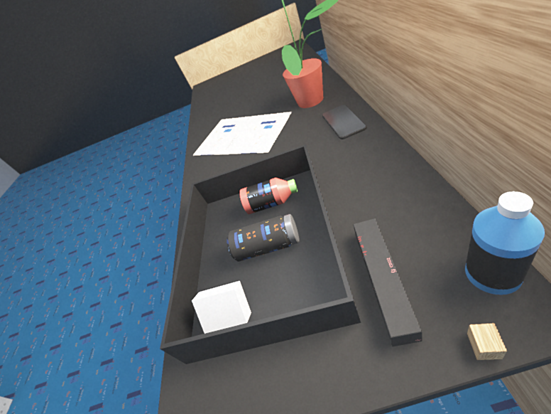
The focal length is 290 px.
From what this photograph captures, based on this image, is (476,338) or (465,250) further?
(465,250)

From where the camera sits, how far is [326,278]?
51.6 cm

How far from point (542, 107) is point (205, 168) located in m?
0.784

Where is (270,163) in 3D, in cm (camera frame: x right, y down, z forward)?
(-1.4, -10.4, 71.0)

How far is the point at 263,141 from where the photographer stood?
0.909 metres

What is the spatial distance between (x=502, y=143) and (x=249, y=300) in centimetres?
55.7

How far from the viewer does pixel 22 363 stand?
1693 mm

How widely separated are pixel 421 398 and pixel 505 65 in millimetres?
522

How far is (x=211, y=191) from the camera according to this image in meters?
0.754

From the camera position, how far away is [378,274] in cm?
45.4

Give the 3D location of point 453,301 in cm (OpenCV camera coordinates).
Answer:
(25.8, 13.7, 42.6)

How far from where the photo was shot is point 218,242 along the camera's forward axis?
66.8cm

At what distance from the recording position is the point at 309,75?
87.0 centimetres

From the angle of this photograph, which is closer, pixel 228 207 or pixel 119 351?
pixel 228 207

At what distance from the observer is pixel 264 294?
1.762ft

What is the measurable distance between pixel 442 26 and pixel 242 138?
60.0 centimetres

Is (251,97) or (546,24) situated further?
(251,97)
